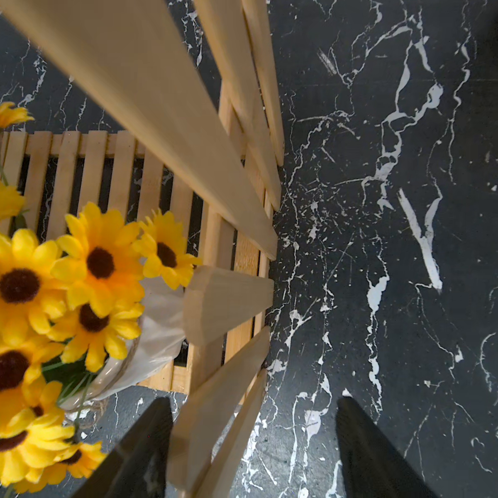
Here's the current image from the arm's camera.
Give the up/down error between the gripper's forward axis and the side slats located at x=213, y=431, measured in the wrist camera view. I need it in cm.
Estimate: 1.1 centimetres down.

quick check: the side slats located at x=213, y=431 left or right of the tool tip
Left!

